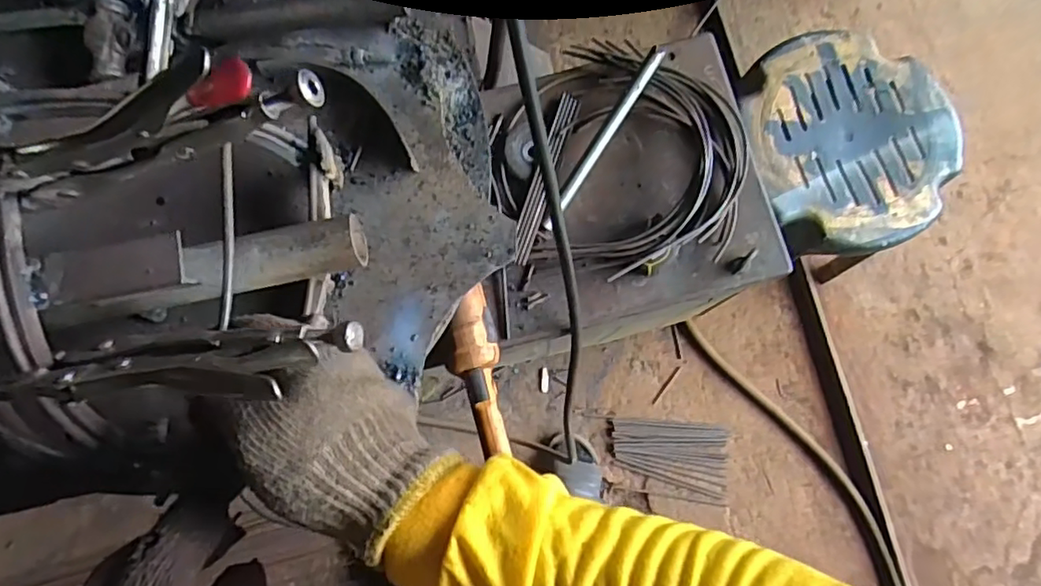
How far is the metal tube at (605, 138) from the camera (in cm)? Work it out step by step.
Opposite edges: (661, 48), (560, 205)
Real size ≈ 22.1 cm
Size in pixels = √((661 - 560)² + (205 - 48)²) = 187 px
Focal length ≈ 610 px
Distance from the camera = focal length · real size / size in pixels = 610 · 22.1 / 187 = 72.1 cm
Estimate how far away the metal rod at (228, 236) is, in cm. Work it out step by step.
Opposite edges: (229, 141), (225, 330)
Real size ≈ 9.8 cm
Size in pixels = √((229 - 225)² + (330 - 141)²) = 189 px
Distance from the camera = focal length · real size / size in pixels = 610 · 9.8 / 189 = 31.6 cm
